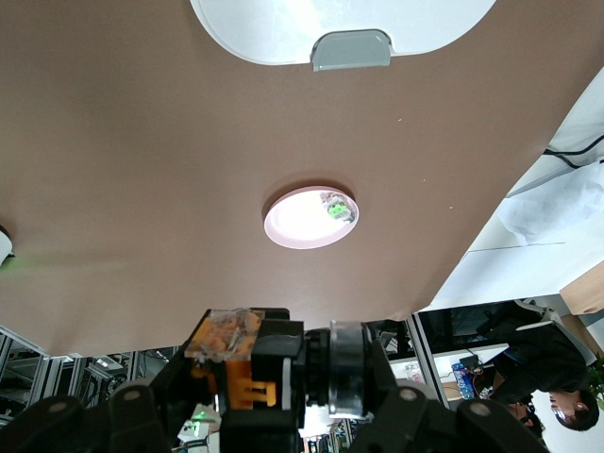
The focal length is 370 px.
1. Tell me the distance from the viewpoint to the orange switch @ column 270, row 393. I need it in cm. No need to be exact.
Roughly 12 cm.
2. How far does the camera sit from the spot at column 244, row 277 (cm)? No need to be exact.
It's about 88 cm away.
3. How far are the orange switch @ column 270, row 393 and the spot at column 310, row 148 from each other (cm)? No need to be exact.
I'd say 49 cm.
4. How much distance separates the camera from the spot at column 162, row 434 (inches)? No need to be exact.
It's about 3 in away.
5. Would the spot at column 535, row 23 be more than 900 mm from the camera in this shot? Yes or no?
No.
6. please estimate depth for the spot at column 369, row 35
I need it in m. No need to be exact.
It's 0.28 m away.
